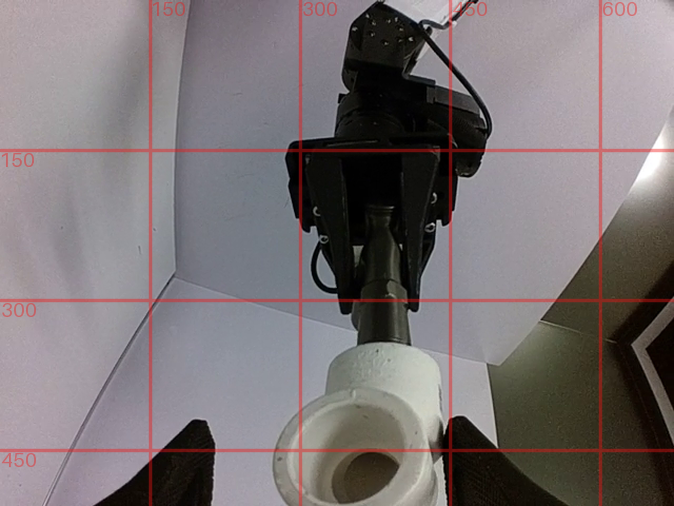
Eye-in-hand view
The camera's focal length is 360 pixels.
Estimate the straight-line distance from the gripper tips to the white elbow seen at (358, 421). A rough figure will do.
14 mm
